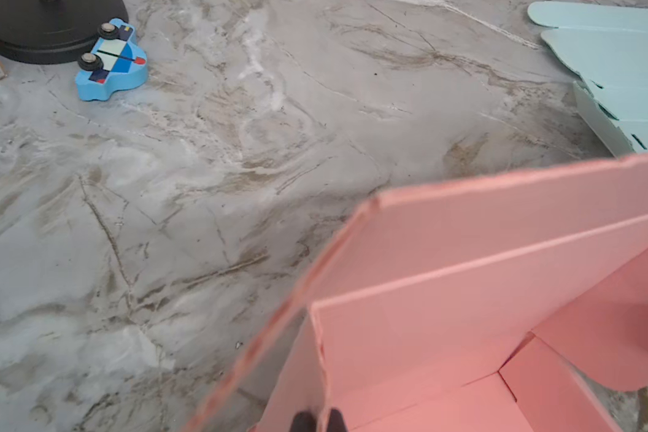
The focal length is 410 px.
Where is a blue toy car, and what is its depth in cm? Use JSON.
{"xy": [112, 67], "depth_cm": 31.6}
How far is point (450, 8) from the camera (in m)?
0.460
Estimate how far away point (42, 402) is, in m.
0.201
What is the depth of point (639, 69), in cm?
42.0
